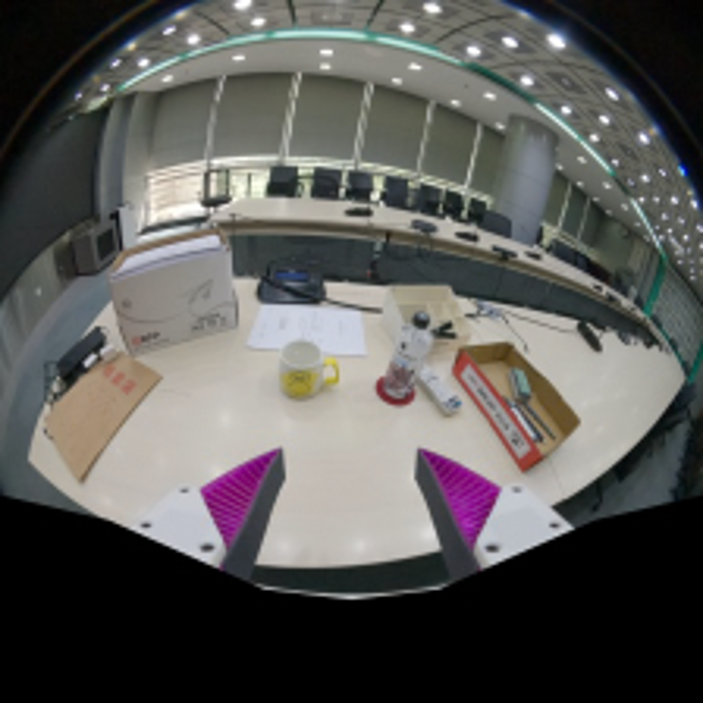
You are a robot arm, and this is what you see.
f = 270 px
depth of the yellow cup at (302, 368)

I'd say 485 mm.

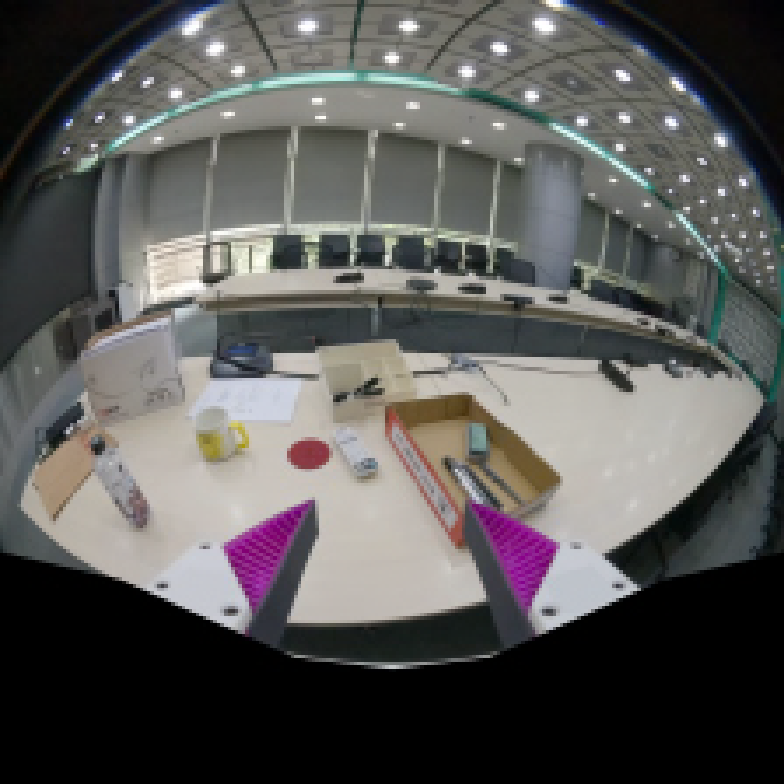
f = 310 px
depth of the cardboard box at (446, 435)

I'd say 701 mm.

